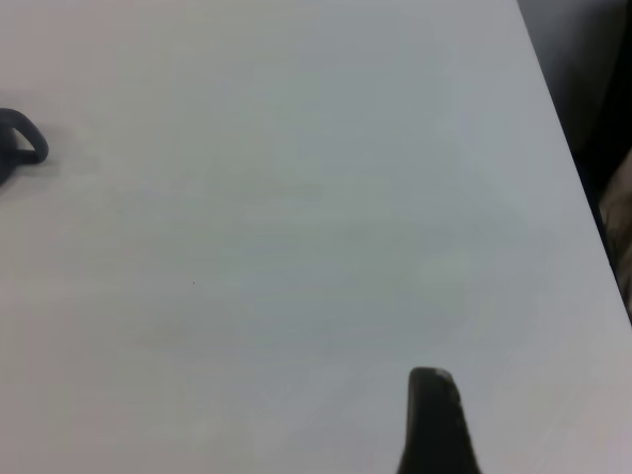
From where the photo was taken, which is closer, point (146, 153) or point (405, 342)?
point (405, 342)

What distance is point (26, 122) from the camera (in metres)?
0.544

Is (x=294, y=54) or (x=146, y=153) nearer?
(x=146, y=153)

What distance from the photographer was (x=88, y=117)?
2.012 feet

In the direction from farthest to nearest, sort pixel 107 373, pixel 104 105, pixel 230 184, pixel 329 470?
pixel 104 105, pixel 230 184, pixel 107 373, pixel 329 470

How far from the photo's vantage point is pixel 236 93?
0.628 meters

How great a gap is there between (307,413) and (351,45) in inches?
14.89

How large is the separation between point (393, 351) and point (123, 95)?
0.358 m

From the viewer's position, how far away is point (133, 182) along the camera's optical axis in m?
0.575

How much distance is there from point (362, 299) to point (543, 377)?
14.4 centimetres

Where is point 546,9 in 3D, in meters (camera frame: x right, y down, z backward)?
(0.298, -0.296, -0.848)

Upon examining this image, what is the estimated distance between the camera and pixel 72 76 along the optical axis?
2.103ft

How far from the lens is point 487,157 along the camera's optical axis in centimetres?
58.4

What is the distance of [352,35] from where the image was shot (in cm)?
66.7

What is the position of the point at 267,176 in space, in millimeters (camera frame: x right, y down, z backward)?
(-43, -54, -576)

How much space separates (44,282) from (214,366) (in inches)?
6.24

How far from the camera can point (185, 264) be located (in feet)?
1.742

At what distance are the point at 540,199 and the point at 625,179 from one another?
0.802 feet

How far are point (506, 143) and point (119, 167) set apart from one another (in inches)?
13.77

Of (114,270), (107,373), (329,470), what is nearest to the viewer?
(329,470)

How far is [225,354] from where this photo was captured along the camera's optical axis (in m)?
0.489

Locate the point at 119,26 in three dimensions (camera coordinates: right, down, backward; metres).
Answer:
(-0.204, -0.219, -0.677)
